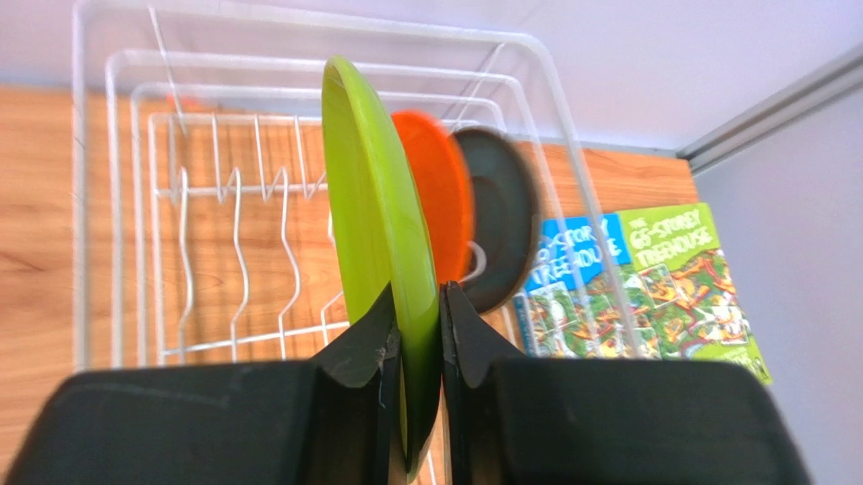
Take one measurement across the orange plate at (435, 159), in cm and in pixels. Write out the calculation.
Physical size ≈ 10.0 cm
Edge pixels: (421, 112), (465, 272)
Apparent size = √((465 − 421)² + (272 − 112)²) = 166 px
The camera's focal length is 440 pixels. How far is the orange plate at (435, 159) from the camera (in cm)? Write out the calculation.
Depth = focal length × physical size / apparent size = 440 × 10.0 / 166 = 26.5 cm
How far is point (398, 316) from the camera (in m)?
0.10
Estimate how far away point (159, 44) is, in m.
0.30
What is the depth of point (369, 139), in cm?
10.9
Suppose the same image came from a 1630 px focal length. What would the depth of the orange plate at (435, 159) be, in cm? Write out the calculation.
Depth = focal length × physical size / apparent size = 1630 × 10.0 / 166 = 98.2 cm
